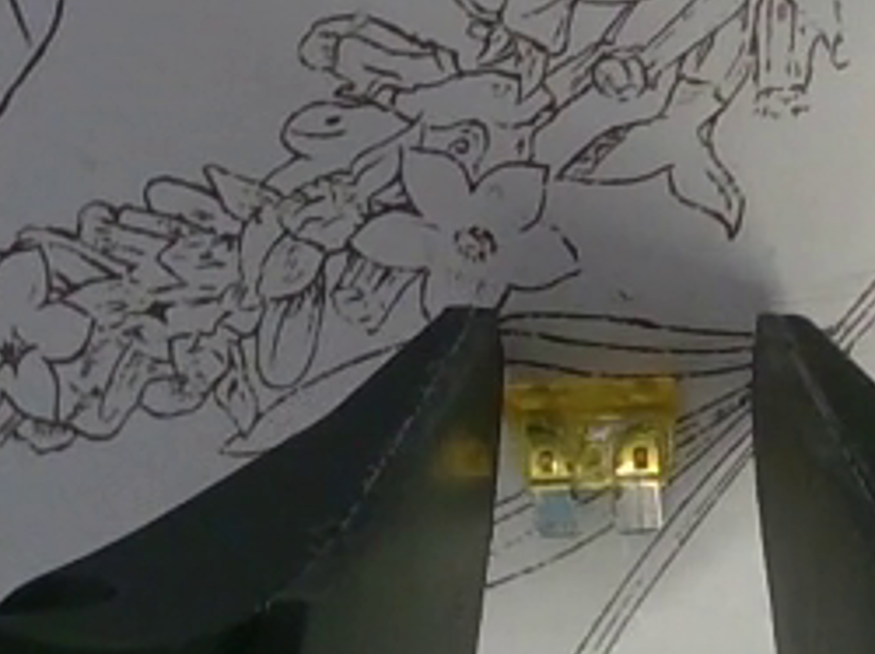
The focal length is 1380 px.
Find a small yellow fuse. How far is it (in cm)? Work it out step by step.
Location: (582, 431)
Edges: (519, 454), (670, 454)
Apparent span = 670 - 519 = 151 px
Physical span ~ 1.7 cm
Distance from the camera = focal length * physical span / apparent span = 1380 * 1.7 / 151 = 15.5 cm
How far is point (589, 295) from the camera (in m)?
0.15
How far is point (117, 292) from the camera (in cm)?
15.2
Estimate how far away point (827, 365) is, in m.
0.12
